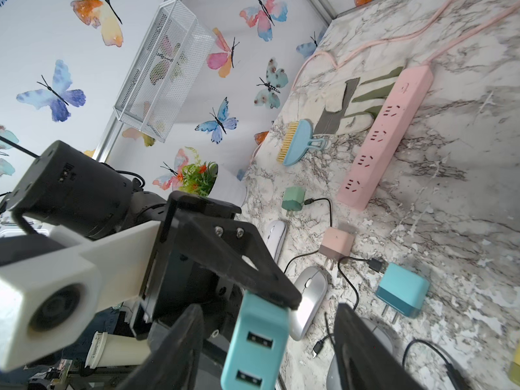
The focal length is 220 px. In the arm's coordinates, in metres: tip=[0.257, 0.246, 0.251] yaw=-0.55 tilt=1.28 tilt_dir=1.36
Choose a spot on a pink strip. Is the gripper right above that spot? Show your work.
Pink strip: pixel (387, 135)
Spot straight below the gripper: (263, 318)
Error right in the picture ≈ 0.046 m
Error up in the picture ≈ 0.258 m
Picture right, in the arm's axes = (cos(yaw), sin(yaw)) = (cos(-0.55), sin(-0.55)) = (0.853, -0.523)
Picture up, in the arm's axes = (-sin(yaw), cos(yaw)) = (0.523, 0.853)
Move = error right × picture right + error up × picture up = 0.046 × (0.853, -0.523) + 0.258 × (0.523, 0.853) = (0.174, 0.196) m
New position = tip + move = (0.257, 0.246) + (0.174, 0.196) = (0.431, 0.442) m
Length of the move = √(0.174² + 0.196²) = 0.262 m
Lined up (within 0.02 m)? 0.262 ≥ 0.02, so no
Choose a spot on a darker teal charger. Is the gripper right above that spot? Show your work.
Darker teal charger: pixel (402, 290)
Spot straight below the gripper: (263, 318)
Error right in the picture ≈ -0.009 m, after correcting for the viewing angle (in raw pixels, the point is right of the landing spot)
Error up in the picture ≈ 0.055 m
Picture right, in the arm's axes = (cos(yaw), sin(yaw)) = (cos(-0.55), sin(-0.55)) = (0.853, -0.523)
Picture up, in the arm's axes = (-sin(yaw), cos(yaw)) = (0.523, 0.853)
Move = error right × picture right + error up × picture up = -0.009 × (0.853, -0.523) + 0.055 × (0.523, 0.853) = (0.021, 0.052) m
New position = tip + move = (0.257, 0.246) + (0.021, 0.052) = (0.278, 0.298) m
Length of the move = √(0.021² + 0.052²) = 0.056 m
Lined up (within 0.02 m)? 0.056 ≥ 0.02, so no
